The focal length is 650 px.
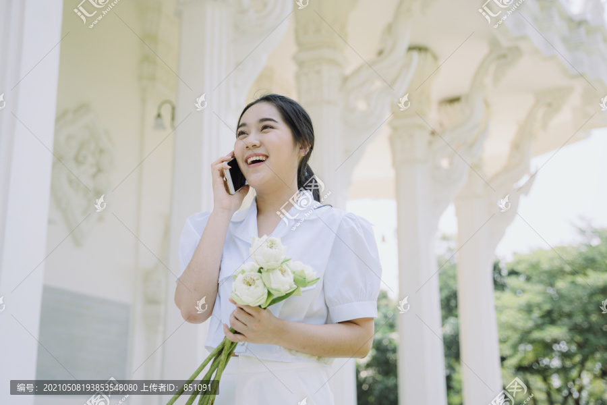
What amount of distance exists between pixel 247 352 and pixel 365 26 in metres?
6.10

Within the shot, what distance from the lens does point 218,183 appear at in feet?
6.78

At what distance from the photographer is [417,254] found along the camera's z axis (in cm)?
721

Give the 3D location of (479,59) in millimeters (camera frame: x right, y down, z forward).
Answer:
(2235, -1823, 8266)

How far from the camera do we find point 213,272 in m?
1.90

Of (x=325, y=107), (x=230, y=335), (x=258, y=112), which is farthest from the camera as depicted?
(x=325, y=107)

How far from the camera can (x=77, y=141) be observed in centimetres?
539

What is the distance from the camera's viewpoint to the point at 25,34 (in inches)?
88.2

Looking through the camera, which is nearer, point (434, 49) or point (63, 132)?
point (63, 132)

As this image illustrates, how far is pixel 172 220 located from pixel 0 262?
1312 millimetres

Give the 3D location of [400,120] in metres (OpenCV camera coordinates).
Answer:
(1.17, -0.98, 7.81)

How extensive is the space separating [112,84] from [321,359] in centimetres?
453

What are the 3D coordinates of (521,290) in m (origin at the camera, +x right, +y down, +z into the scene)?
(5.73, 2.31, 17.06)

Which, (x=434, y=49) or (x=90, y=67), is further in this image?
(x=434, y=49)

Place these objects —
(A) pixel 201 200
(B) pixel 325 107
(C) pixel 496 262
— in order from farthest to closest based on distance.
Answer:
(C) pixel 496 262, (B) pixel 325 107, (A) pixel 201 200

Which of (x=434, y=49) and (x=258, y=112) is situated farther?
(x=434, y=49)

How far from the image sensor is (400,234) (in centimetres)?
741

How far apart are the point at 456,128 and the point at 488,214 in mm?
1896

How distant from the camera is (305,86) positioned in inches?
211

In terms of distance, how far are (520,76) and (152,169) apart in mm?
5135

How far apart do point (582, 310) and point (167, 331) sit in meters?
13.9

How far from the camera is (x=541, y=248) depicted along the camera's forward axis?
1745cm

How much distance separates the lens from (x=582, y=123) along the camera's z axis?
8234 mm
